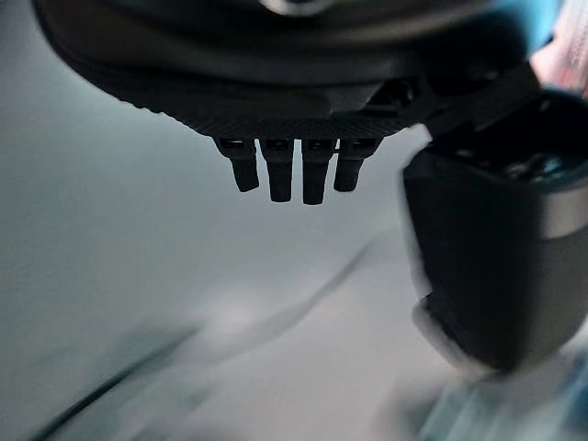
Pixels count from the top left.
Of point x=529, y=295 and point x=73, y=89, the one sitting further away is point x=73, y=89.
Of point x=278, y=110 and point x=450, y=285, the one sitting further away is point x=450, y=285.
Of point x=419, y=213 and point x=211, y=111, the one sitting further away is point x=419, y=213.
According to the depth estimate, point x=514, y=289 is 7.9 cm from the camera.
